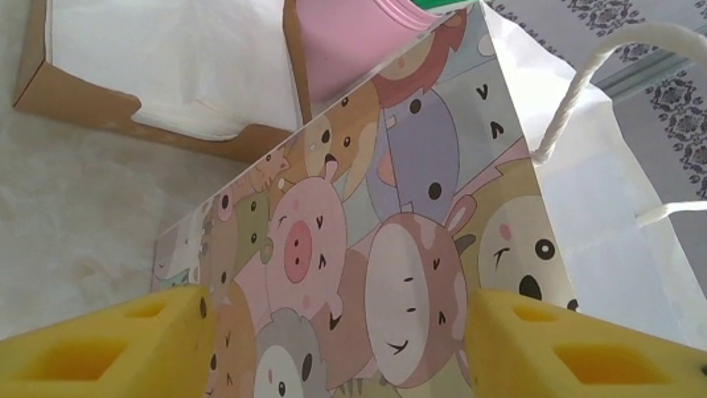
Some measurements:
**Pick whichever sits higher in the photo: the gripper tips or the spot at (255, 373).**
The gripper tips.

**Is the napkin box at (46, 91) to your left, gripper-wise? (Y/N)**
Y.

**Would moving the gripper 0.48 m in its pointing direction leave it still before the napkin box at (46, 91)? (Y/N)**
N.

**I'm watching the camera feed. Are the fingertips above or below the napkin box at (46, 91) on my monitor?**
Below.

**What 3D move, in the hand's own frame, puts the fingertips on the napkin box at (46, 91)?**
0.179 m left, then 0.049 m down, then 0.220 m forward.

